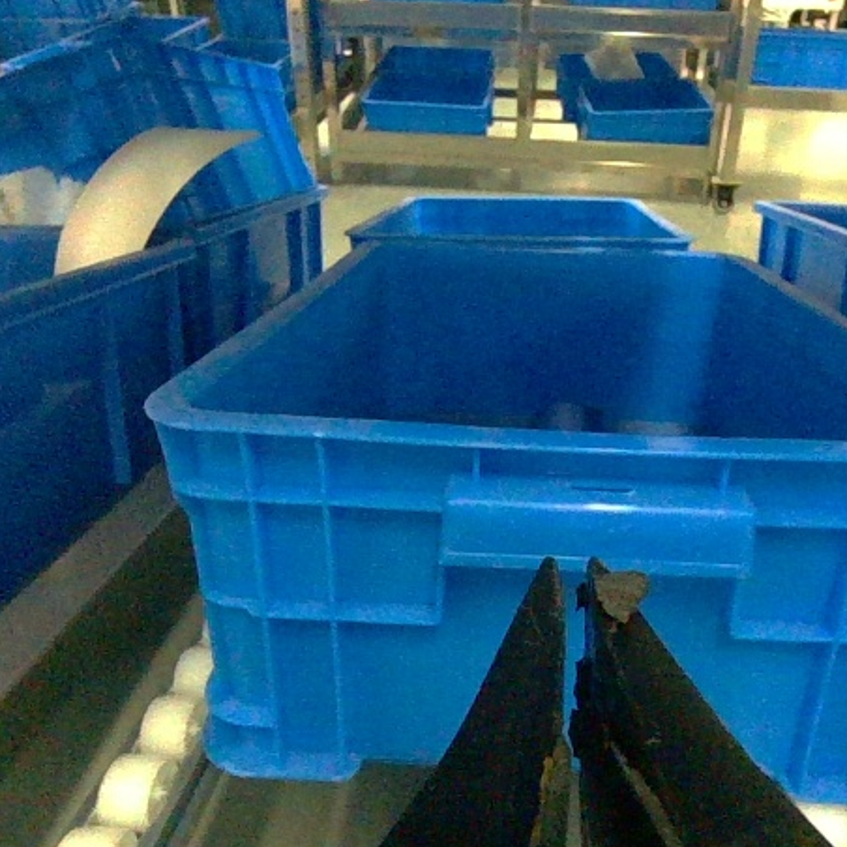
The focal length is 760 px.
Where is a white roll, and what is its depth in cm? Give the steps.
Location: (133, 789)
Edge pixels: (102, 783), (166, 799)
Size in the image = sqrt((166 - 102)^2 + (799 - 783)^2) = 66 px
Actual size ≈ 2.6 cm
Distance = focal length * actual size / size in the image = 760 * 2.6 / 66 = 29.9 cm
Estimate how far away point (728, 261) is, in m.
0.62
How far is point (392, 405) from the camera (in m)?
0.68
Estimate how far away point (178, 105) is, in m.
0.67
